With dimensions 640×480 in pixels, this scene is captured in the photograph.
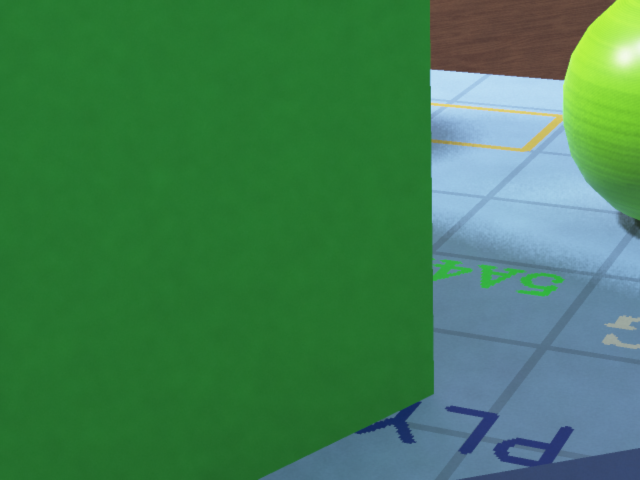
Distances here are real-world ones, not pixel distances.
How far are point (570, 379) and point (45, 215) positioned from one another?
143 millimetres

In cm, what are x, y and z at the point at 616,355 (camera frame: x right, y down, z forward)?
(7.1, 2.8, 36.5)

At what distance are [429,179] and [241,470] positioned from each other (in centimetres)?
7.4

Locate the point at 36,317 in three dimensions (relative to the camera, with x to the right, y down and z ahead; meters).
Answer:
(-0.050, 0.014, 0.267)

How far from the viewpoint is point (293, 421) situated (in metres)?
0.32

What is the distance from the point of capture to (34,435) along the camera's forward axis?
273 mm

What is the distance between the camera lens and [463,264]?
1.385 feet

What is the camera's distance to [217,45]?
0.920 ft

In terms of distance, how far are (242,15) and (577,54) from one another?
0.562ft

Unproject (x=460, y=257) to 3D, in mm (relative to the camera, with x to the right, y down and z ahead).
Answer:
(39, 5, 427)

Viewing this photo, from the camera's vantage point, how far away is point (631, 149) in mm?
410

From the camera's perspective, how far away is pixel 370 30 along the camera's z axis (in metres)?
0.31

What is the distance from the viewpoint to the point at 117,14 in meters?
0.26

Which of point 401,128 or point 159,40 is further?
point 401,128

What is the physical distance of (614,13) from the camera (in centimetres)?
42.4

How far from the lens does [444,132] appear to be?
0.54 m

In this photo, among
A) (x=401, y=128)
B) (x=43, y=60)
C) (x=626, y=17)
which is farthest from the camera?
(x=626, y=17)

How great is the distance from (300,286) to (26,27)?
3.39 inches

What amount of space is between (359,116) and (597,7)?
342.7 centimetres

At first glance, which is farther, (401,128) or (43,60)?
(401,128)

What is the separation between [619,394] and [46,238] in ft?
0.48

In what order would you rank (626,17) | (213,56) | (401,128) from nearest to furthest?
(213,56)
(401,128)
(626,17)
